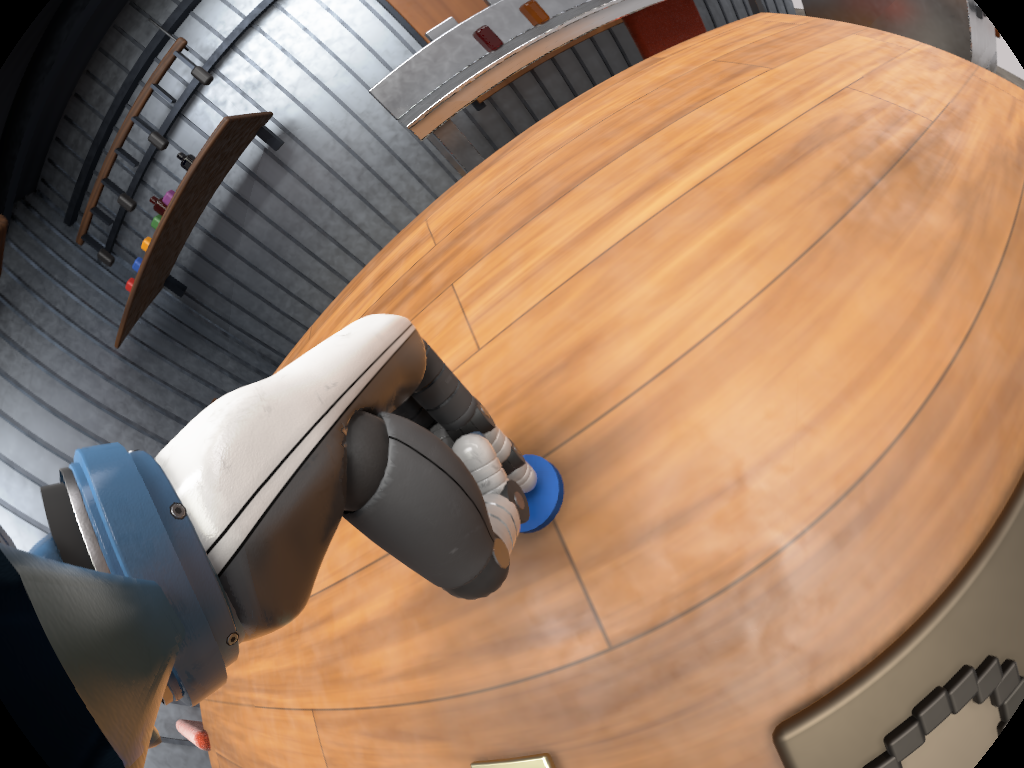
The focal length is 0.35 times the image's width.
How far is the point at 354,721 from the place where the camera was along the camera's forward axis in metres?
0.218

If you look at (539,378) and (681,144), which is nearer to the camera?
(539,378)

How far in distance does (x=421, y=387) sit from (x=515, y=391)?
0.443ft

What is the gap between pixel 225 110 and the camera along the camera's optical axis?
1278 millimetres

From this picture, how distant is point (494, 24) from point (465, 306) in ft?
5.776

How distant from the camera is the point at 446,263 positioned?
0.486 metres

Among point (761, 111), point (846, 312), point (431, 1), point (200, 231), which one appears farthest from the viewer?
point (200, 231)

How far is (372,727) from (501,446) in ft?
0.997

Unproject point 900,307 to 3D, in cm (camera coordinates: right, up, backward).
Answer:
(26.3, 5.2, -13.9)

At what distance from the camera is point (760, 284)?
0.215 meters

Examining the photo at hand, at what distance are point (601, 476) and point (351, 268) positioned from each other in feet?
8.794

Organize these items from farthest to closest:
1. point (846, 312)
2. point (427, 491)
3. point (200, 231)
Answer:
1. point (200, 231)
2. point (846, 312)
3. point (427, 491)

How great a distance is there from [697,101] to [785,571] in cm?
56.6

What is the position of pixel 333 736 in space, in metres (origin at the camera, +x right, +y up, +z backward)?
(-0.188, -0.372, -0.217)

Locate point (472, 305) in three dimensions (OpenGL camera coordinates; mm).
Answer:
(-44, 88, -397)

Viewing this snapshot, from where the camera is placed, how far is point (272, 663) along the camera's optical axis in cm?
31.8

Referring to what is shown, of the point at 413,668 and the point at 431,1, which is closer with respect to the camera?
the point at 413,668

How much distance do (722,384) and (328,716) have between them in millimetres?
486

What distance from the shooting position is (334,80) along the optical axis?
146.8 cm

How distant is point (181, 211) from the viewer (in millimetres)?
1105

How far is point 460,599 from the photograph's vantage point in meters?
0.236

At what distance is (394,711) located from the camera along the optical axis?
0.208 metres
